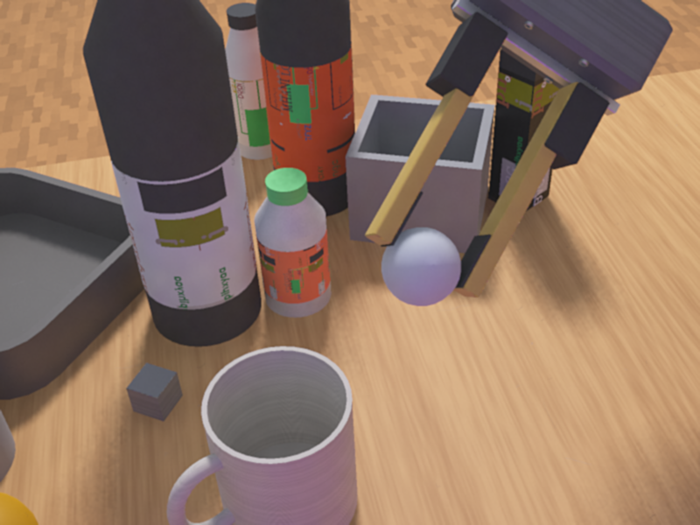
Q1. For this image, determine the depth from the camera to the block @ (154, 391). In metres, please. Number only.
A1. 0.596

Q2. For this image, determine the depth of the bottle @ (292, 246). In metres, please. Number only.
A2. 0.635

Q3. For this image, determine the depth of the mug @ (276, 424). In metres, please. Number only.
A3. 0.571

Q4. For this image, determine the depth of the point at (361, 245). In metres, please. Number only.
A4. 0.747

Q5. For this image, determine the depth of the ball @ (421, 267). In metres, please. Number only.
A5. 0.414

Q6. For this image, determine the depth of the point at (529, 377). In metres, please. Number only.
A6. 0.626

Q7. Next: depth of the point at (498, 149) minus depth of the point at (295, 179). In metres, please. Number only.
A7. 0.121

